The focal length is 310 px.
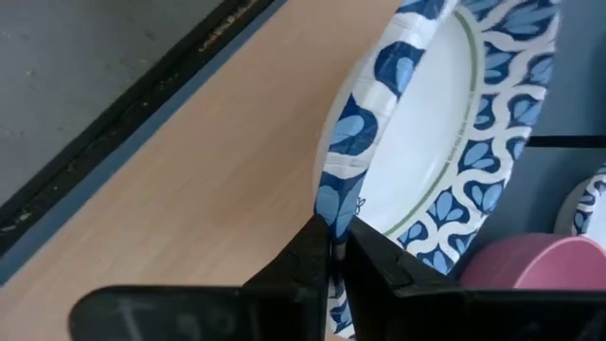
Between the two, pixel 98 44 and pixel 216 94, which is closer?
pixel 216 94

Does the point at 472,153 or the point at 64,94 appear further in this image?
the point at 64,94

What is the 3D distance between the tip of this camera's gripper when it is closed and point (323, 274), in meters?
0.047

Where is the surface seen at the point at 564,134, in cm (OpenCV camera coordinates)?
(28.8, -4.2, 33.4)

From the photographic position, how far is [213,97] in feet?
0.531

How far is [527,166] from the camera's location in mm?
319

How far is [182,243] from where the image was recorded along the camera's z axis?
163 mm

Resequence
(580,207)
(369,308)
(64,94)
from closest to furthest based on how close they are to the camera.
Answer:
(369,308), (580,207), (64,94)

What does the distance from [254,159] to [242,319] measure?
141mm

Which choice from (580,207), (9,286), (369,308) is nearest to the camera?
(369,308)

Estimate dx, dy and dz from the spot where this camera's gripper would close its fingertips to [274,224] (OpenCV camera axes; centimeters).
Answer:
(-3.0, 1.3, 7.1)

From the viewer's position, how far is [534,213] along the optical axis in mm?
330

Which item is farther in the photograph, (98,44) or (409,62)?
(98,44)

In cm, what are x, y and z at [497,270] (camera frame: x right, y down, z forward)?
(16.1, 8.2, 25.3)

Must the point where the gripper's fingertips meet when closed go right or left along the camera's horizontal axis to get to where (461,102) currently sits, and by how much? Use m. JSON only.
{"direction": "right", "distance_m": 0.076}

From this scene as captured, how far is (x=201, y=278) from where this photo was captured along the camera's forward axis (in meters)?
0.167

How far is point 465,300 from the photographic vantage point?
0.034 meters

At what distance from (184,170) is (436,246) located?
0.467 feet

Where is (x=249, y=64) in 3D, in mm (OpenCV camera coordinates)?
(-31, -59, 166)

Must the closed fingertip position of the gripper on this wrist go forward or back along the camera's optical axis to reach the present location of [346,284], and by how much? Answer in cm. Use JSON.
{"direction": "back", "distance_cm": 2.2}

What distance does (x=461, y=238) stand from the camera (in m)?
0.167

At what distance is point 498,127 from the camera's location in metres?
0.167

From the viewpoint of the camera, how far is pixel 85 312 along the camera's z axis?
34 millimetres

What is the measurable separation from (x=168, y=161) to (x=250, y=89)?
0.058 meters

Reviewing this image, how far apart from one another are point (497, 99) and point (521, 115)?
1.4cm

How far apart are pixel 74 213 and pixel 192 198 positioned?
0.057 metres

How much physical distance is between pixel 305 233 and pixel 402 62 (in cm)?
5.1
